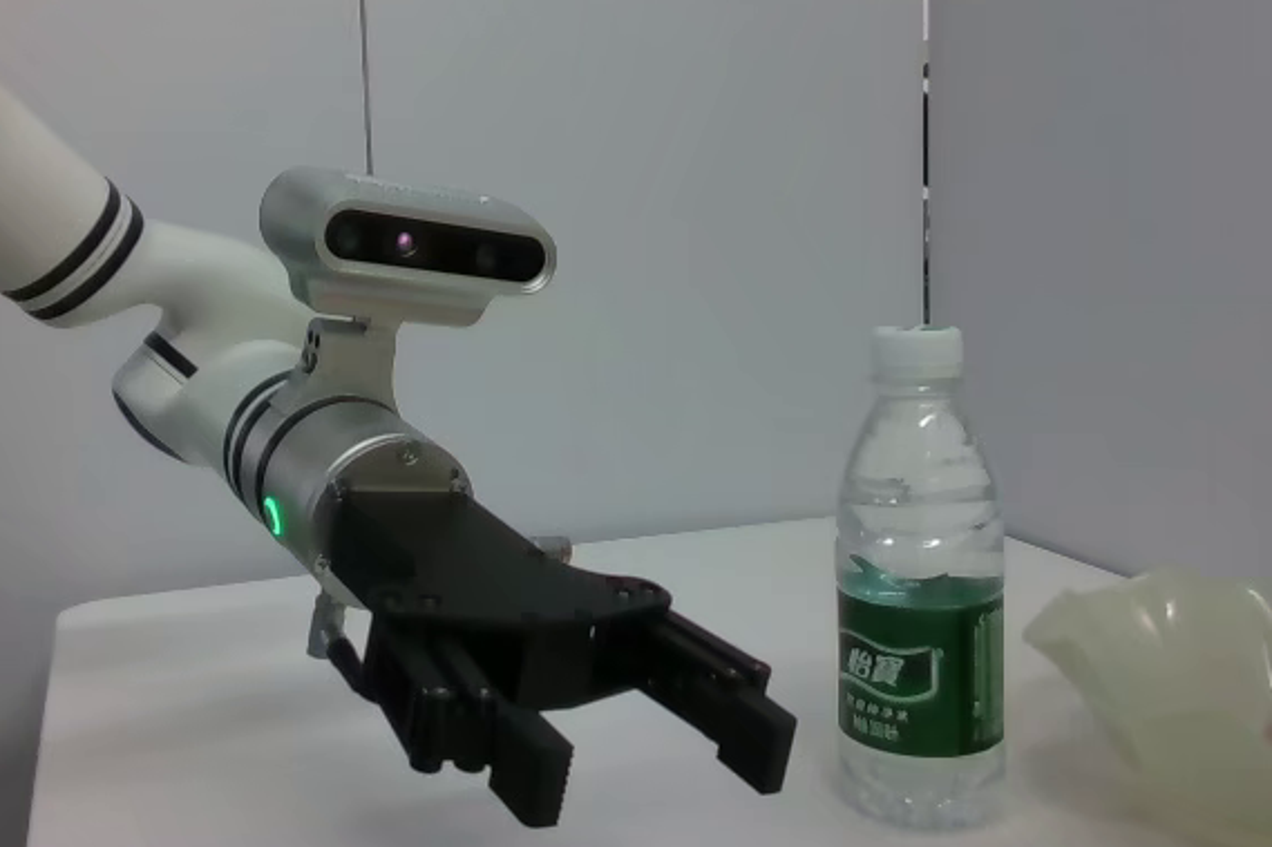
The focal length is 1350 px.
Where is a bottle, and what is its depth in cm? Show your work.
Pixel: (922, 526)
Endpoints: (837, 578), (1002, 578)
Size in the image = 1002 − 837 = 165 px
True size ≈ 5.8 cm
Depth = focal length × true size ÷ size in the image = 1350 × 5.8 ÷ 165 = 47.5 cm
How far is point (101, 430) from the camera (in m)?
0.821
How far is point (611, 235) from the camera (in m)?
0.912
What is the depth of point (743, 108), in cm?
93.2
